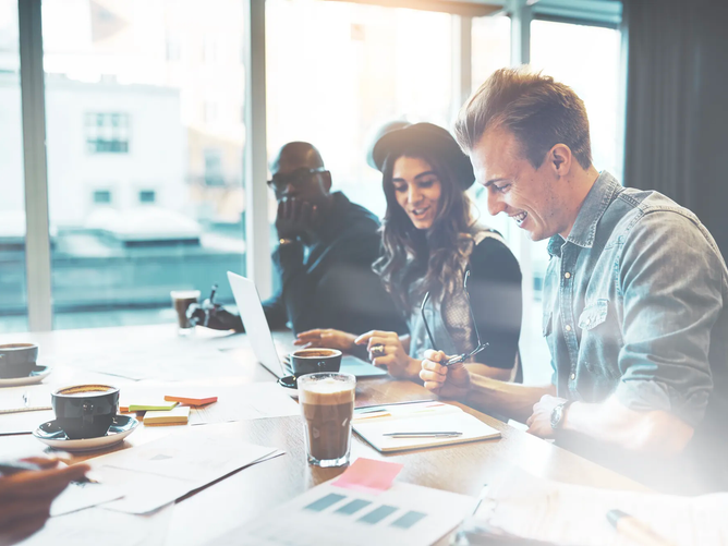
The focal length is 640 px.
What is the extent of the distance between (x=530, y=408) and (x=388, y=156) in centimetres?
101

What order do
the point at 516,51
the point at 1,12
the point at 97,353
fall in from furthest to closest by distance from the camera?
the point at 516,51 → the point at 1,12 → the point at 97,353

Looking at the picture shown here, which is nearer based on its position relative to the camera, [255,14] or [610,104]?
[255,14]

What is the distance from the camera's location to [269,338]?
4.76 feet

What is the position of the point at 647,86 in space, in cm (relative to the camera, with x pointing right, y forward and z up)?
(161, 356, 106)

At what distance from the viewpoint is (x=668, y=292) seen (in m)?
1.04

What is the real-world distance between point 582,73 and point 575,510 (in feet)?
11.6

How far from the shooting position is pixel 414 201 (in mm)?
2022

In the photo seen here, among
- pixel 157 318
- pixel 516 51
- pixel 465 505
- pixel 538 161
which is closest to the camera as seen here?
pixel 465 505

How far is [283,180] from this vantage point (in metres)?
2.50

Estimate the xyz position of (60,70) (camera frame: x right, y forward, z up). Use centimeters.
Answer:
(-143, 302, 95)

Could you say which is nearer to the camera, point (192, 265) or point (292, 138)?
point (292, 138)

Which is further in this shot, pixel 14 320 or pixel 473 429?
pixel 14 320

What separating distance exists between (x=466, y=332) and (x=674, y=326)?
89 centimetres

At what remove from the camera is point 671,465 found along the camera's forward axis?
1.08 metres

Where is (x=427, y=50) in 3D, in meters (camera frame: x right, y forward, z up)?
(0.37, 3.69, 1.30)

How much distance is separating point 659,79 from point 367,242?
2.23 m

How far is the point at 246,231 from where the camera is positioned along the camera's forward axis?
3.39 meters

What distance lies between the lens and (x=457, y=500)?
774 millimetres

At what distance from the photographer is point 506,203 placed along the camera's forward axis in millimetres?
1418

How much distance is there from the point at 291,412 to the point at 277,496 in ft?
1.27

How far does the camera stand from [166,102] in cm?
323

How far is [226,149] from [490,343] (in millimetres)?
2074
